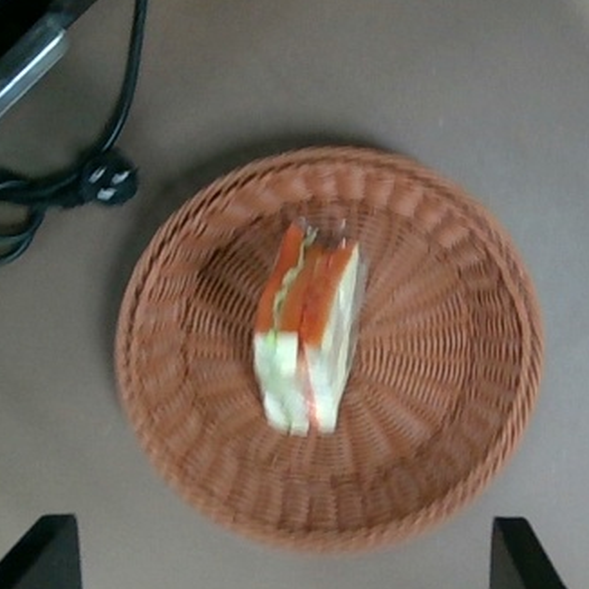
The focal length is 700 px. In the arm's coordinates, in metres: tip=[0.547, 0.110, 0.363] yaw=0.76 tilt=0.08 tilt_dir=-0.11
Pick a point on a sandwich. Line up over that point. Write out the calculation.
Sandwich: at (308, 329)
Going straight down, the gripper lands at: (297, 287)
Gap right in the picture ≈ 0.005 m
Gap up in the picture ≈ -0.016 m
Picture right, in the arm's axes = (cos(yaw), sin(yaw)) = (cos(0.76), sin(0.76)) = (0.725, 0.689)
Picture up, in the arm's axes = (-sin(yaw), cos(yaw)) = (-0.689, 0.725)
Move = gap right · picture right + gap up · picture up = 0.005 · (0.725, 0.689) + (-0.016) · (-0.689, 0.725) = (0.015, -0.008) m
New position = tip + move = (0.547, 0.110) + (0.015, -0.008) = (0.562, 0.102) m
Length of the move = √(0.015² + (-0.008)²) = 0.017 m
Lined up before moving (within 0.02 m)? 0.017 < 0.02, so yes
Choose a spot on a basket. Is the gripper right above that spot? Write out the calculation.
Basket: at (429, 456)
Going straight down, the gripper lands at: (297, 287)
Gap right in the picture ≈ 0.096 m
Gap up in the picture ≈ -0.149 m
Picture right, in the arm's axes = (cos(yaw), sin(yaw)) = (cos(0.76), sin(0.76)) = (0.725, 0.689)
Picture up, in the arm's axes = (-sin(yaw), cos(yaw)) = (-0.689, 0.725)
Move = gap right · picture right + gap up · picture up = 0.096 · (0.725, 0.689) + (-0.149) · (-0.689, 0.725) = (0.172, -0.042) m
New position = tip + move = (0.547, 0.110) + (0.172, -0.042) = (0.719, 0.068) m
Length of the move = √(0.172² + (-0.042)²) = 0.177 m
Lined up (within 0.02 m)? 0.177 ≥ 0.02, so no
